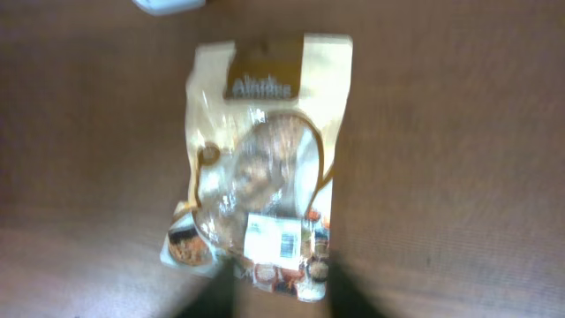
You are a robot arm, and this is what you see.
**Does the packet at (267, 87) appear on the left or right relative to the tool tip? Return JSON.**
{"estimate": "left"}

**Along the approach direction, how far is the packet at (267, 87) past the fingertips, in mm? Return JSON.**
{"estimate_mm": 196}

